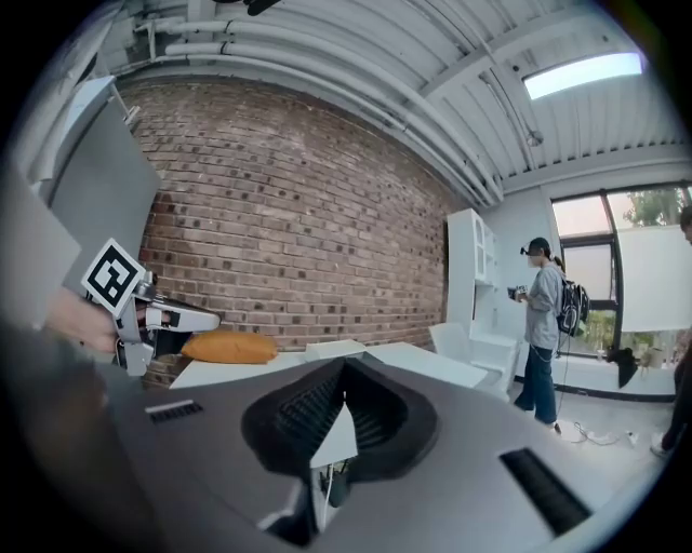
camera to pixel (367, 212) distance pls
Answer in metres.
1.027 m

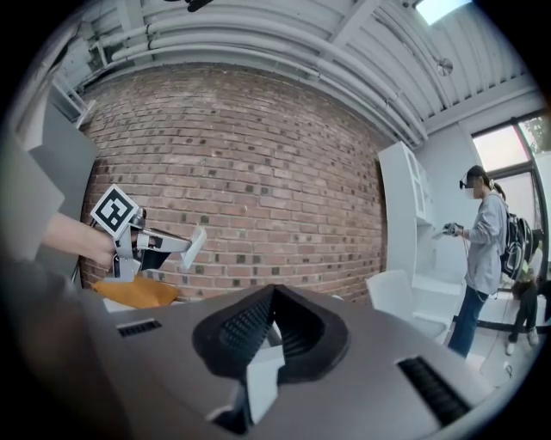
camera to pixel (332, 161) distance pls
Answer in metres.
0.837 m

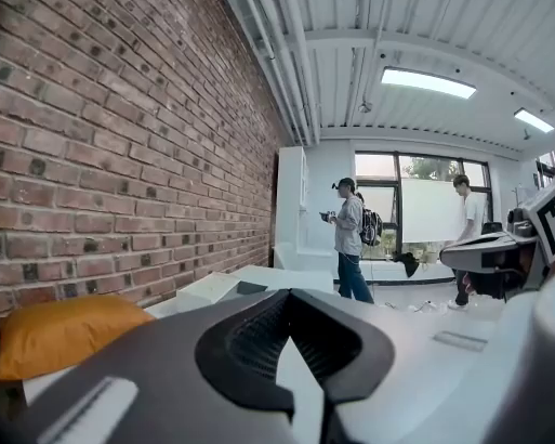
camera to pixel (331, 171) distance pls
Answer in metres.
2.799 m

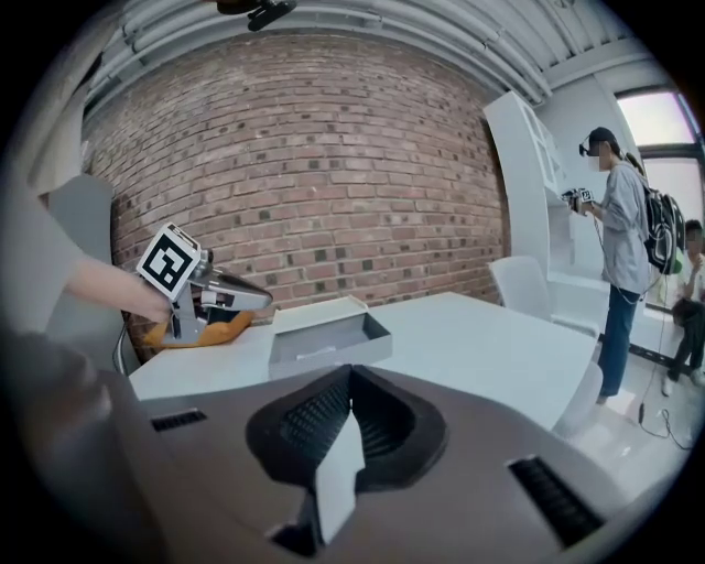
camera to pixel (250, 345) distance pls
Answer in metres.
0.427 m

